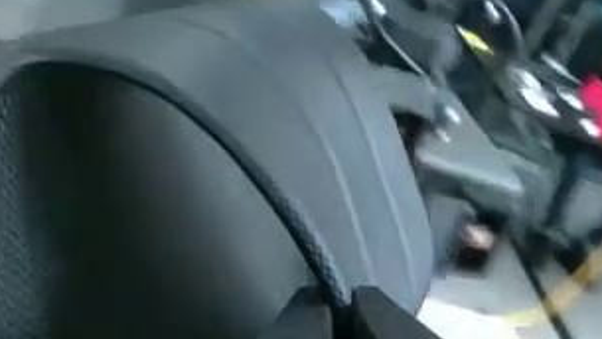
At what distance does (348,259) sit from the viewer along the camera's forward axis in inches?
4.35

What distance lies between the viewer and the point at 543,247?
10.551 feet

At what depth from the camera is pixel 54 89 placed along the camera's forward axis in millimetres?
112

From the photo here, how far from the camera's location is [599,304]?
303.8 centimetres

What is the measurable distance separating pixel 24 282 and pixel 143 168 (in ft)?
0.11

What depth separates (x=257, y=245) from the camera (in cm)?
13.9

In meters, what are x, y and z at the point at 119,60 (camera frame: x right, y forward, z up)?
(-0.027, 0.097, 0.016)

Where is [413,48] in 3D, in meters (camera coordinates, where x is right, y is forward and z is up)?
(0.076, 0.443, 0.082)

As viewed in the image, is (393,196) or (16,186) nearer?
(16,186)

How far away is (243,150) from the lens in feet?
0.32

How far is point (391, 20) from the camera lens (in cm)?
44.9

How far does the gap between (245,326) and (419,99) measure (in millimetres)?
276

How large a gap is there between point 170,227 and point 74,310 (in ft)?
0.09

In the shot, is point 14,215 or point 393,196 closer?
point 14,215

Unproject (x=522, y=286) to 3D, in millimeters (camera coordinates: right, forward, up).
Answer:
(992, 2899, -531)

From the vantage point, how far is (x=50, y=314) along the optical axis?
115 millimetres

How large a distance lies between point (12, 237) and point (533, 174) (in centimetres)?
361.8

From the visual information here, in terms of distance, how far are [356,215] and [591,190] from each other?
3424 mm

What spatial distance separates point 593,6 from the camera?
352.8 centimetres
